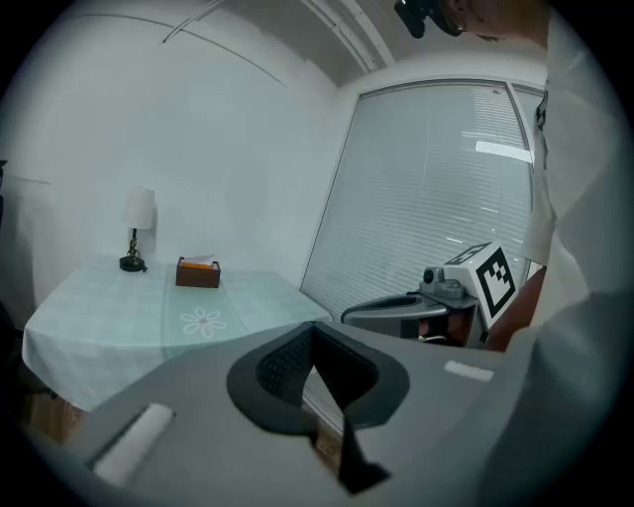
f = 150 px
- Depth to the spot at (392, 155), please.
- 27.8 inches
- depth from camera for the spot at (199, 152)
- 23.4 inches
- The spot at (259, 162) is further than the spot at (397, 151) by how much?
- 6.4 inches
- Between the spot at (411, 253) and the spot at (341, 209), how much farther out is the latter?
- 10.8 inches
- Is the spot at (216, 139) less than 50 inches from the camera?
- Yep
